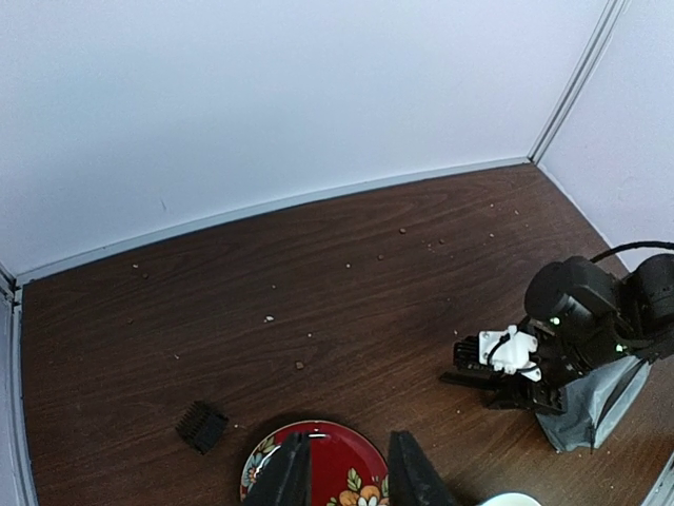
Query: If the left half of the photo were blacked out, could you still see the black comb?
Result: no
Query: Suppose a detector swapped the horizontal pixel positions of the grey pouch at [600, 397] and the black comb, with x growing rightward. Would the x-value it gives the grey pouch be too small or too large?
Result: too small
